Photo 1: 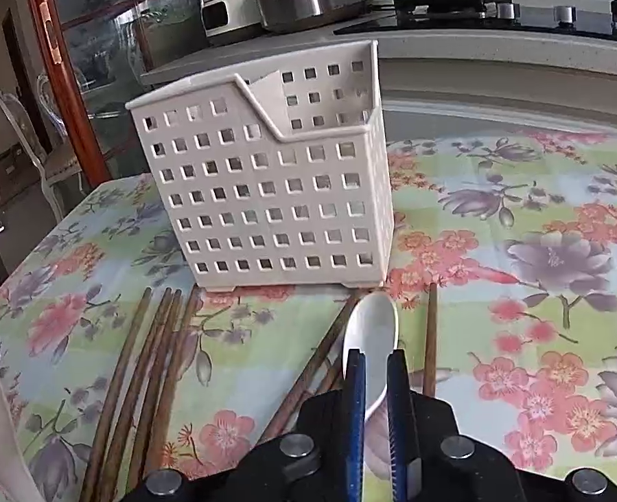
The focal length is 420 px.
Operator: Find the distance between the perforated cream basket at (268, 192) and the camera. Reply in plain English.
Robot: It's about 10.0 inches away.
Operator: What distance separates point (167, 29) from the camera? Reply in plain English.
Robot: About 56.2 inches from the camera.
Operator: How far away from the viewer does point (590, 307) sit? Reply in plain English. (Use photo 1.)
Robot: 8.5 inches or so.
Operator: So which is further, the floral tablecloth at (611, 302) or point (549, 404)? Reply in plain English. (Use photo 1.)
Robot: Probably the floral tablecloth at (611, 302).
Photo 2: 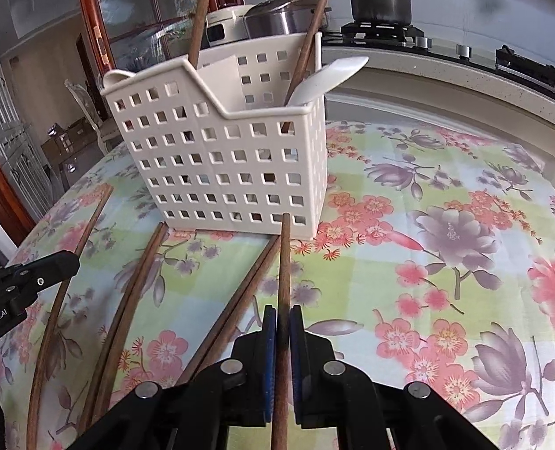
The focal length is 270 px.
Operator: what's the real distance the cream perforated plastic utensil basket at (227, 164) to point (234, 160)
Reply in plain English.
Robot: Somewhere around 0.3 inches.
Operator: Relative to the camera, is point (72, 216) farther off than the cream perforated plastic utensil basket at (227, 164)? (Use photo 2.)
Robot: yes
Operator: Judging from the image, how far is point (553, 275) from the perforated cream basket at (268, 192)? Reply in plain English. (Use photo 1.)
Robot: Around 7.6 inches.
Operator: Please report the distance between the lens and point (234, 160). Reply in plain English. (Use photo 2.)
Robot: The camera is 7.0 inches from point (234, 160).
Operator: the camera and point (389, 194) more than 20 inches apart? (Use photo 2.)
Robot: no
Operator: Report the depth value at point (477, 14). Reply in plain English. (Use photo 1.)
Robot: Looks like 27.5 inches.
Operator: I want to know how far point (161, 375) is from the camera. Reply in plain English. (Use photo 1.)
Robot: It's 10.3 inches away.
